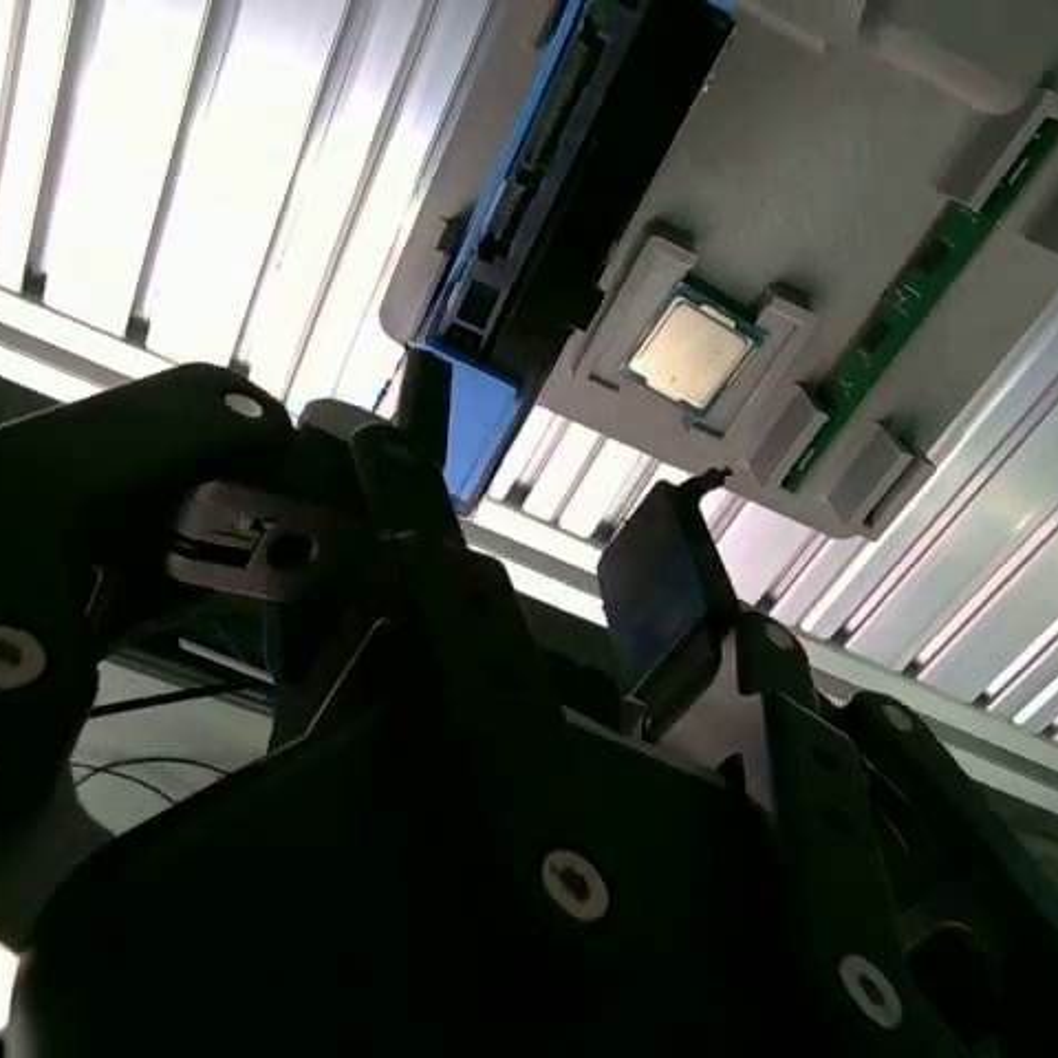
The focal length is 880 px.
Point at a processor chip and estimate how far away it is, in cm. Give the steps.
Location: (695, 347)
Opposite edges: (659, 393), (720, 312)
Span in the image = sqrt((720 - 659)**2 + (393 - 312)**2) = 101 px
Physical span ~ 3.4 cm
Depth = focal length * physical span / span in the image = 880 * 3.4 / 101 = 29.6 cm
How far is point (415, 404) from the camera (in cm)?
12.9
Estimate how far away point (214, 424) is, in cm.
10.0
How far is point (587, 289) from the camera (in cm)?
15.4
